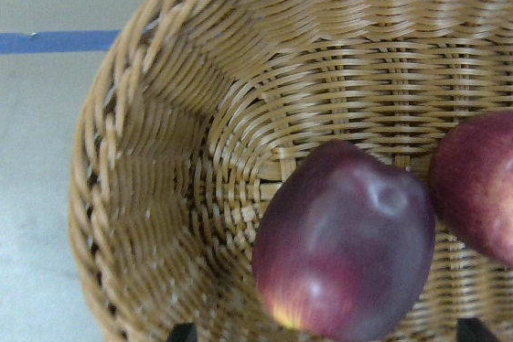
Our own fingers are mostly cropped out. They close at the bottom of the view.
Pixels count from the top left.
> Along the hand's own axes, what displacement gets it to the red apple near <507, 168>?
Right 7.4 cm, then up 6.0 cm, then forward 1.8 cm.
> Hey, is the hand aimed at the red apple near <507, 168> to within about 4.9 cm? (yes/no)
No.
